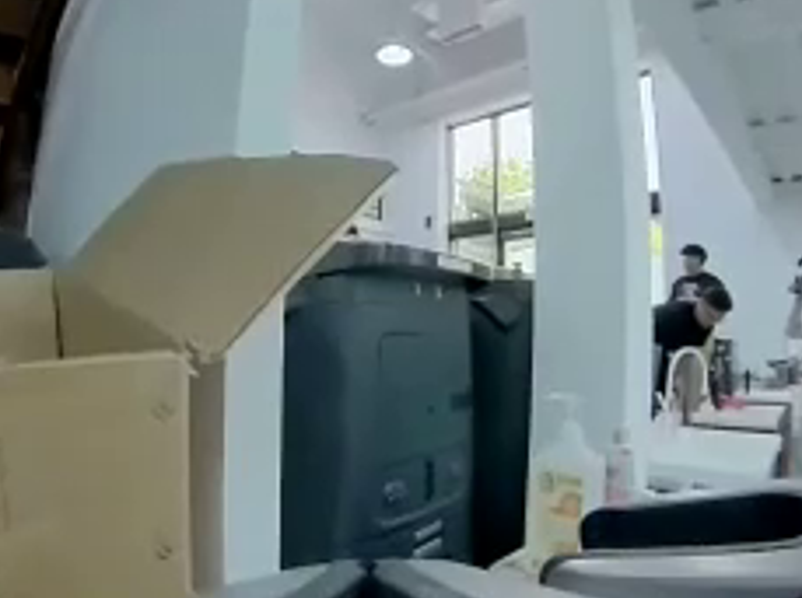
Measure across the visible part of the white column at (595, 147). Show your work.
True span ≈ 25.9 cm
Endpoints: (533, 150), (642, 145)
Span in the image = sqrt((642 - 533)^2 + (150 - 145)^2) = 109 px
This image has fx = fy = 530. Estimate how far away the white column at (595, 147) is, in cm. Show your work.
Depth = focal length * true span / span in the image = 530 * 25.9 / 109 = 125.9 cm
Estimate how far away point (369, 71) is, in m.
4.75
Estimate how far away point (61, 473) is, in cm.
32.6
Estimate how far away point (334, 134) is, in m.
4.99
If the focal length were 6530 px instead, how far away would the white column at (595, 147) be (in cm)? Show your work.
Depth = focal length * true span / span in the image = 6530 * 25.9 / 109 = 1551.6 cm
